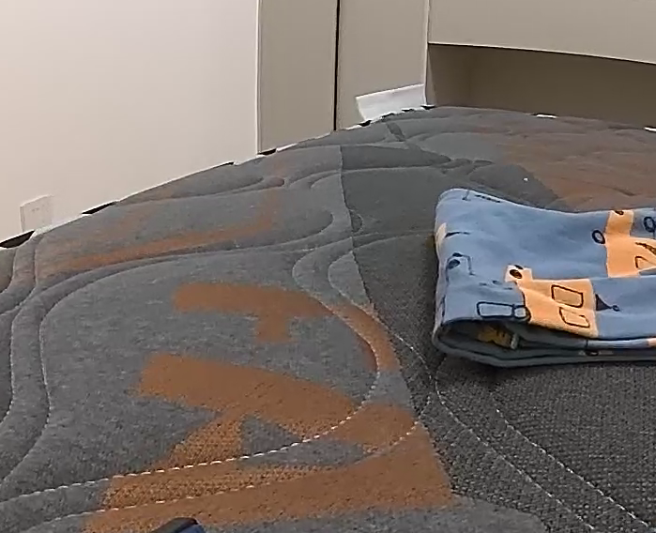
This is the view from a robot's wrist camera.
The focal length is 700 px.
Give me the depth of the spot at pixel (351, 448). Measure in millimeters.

246 mm.

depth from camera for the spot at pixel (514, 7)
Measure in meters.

1.807 m.

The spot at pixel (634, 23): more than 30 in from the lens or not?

Yep.

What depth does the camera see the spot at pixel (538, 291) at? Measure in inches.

12.3 in.

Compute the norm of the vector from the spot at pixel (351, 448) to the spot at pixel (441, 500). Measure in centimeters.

4.8 cm.

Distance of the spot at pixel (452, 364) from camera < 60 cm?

Yep.

